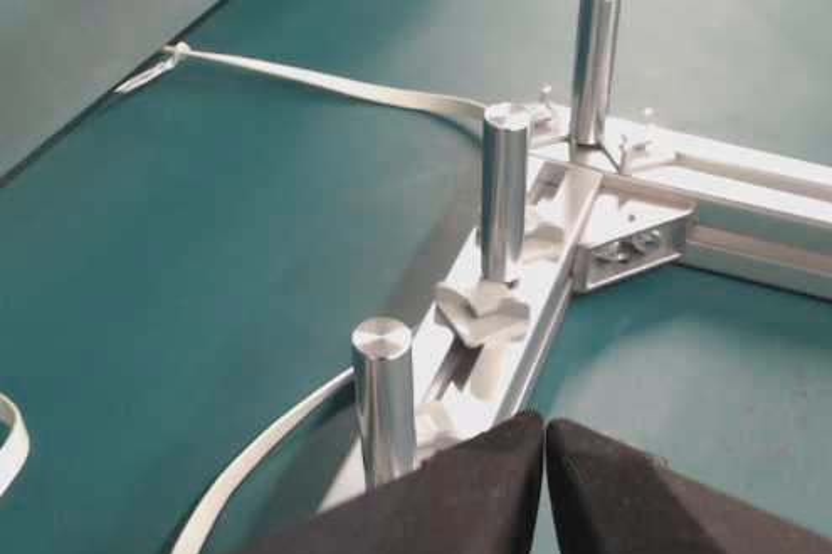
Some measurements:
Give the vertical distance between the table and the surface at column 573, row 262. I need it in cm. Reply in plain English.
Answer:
Its height is 2 cm.
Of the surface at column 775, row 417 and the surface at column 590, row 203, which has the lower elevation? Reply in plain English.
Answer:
The surface at column 775, row 417 is lower.
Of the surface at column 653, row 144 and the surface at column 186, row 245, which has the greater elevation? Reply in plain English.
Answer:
It's the surface at column 653, row 144.
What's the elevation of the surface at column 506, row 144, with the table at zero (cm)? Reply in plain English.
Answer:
Its height is 8 cm.
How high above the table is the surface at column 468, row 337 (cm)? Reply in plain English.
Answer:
It's 3 cm up.
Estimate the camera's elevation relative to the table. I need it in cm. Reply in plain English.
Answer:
The camera is at 23 cm.
